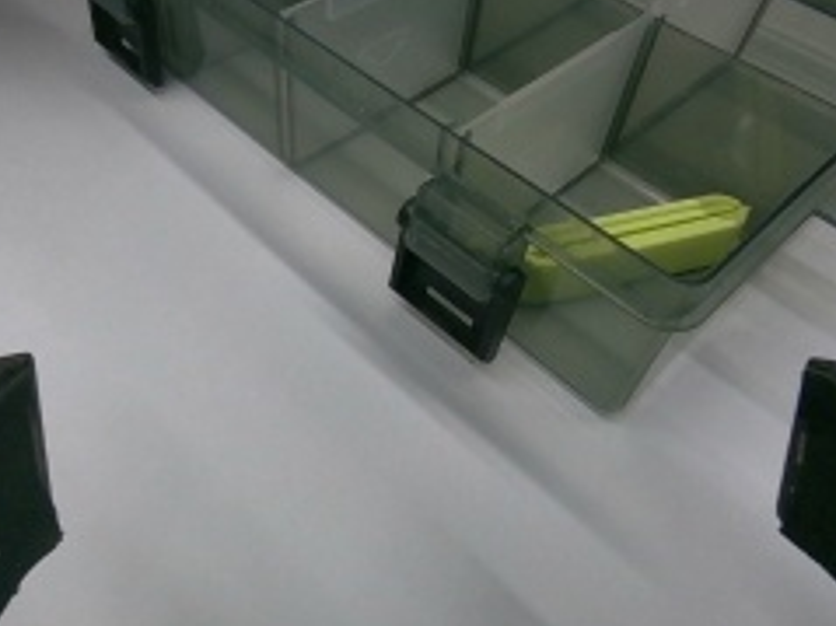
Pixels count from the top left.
Input: Does the grey translucent compartment box seen at column 564, row 71 need moving right or left to be centred horizontally in the frame?
Output: Left.
Input: in the photo, does the grey translucent compartment box seen at column 564, row 71 have to go down or up to get to the latch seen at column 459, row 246?
Output: Down.
Input: Would the latch be narrow enough to fit between fingers spread 40 millimetres apart? Return a boolean.
Output: True
